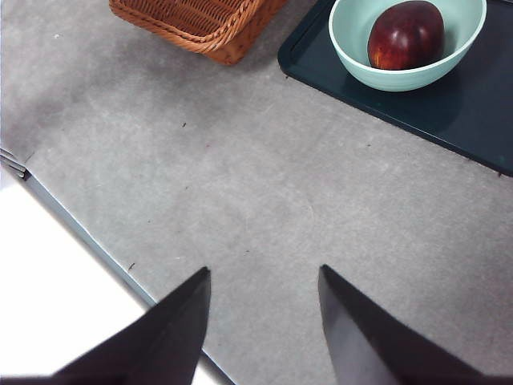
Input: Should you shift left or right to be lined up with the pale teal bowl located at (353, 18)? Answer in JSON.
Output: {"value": "right"}
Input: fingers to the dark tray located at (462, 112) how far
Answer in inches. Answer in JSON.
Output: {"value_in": 10.5}
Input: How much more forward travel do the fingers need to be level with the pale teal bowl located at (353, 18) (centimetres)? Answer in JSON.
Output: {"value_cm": 26.6}
